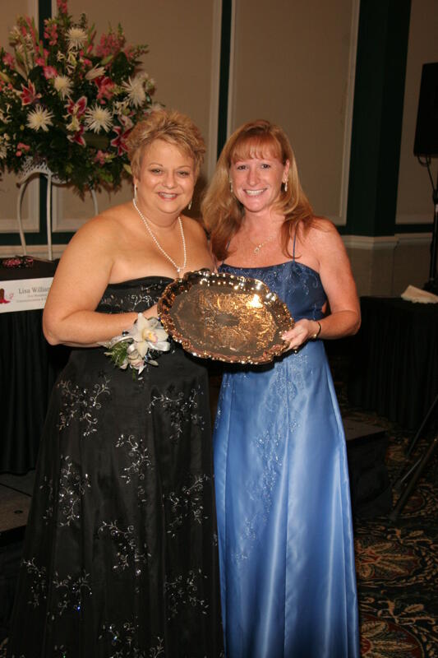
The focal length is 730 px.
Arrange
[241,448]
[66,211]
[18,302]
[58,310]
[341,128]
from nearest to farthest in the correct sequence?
[58,310]
[241,448]
[18,302]
[66,211]
[341,128]

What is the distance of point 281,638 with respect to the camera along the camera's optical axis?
7.62 feet

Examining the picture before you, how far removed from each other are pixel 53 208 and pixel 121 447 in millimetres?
3191

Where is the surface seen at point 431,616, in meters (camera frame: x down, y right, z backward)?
(1.15, 0.85, -2.91)

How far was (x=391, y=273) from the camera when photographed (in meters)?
7.35

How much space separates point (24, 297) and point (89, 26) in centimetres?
254

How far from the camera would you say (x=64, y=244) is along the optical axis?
502 cm

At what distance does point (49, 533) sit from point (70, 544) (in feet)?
0.39

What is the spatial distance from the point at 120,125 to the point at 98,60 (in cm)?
31

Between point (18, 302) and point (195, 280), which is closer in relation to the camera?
point (195, 280)

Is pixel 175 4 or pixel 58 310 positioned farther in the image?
pixel 175 4

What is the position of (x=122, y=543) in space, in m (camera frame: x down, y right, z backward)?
(0.60, -0.27, -2.06)

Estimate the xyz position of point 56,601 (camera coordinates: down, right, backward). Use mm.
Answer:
(770, -460, -2062)

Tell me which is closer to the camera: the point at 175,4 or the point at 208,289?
the point at 208,289

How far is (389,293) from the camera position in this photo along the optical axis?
7453 mm

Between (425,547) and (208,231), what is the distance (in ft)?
6.39

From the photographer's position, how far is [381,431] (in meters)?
3.91

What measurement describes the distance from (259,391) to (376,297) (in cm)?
333

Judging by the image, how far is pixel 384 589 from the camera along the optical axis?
3123 millimetres

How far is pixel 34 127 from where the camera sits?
313 centimetres

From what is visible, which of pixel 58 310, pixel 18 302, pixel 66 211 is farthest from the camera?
pixel 66 211

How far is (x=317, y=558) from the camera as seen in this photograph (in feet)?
7.61

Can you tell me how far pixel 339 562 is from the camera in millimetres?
2318
